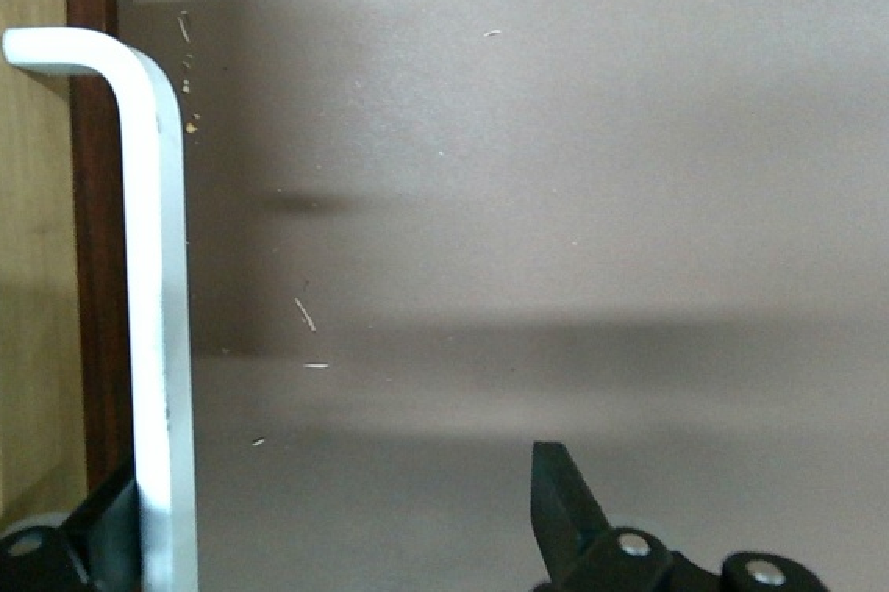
Prompt: Identify whether the end effector should move up or down in the wrist image to point at the white U-shaped bar handle at (x=39, y=49).
Response: up

Prompt: How far do I shift left or right to line up with the white U-shaped bar handle at (x=39, y=49)?
Response: 2.6 inches to the left

Prompt: distance camera the white U-shaped bar handle at (x=39, y=49)
Response: approx. 5.0 inches

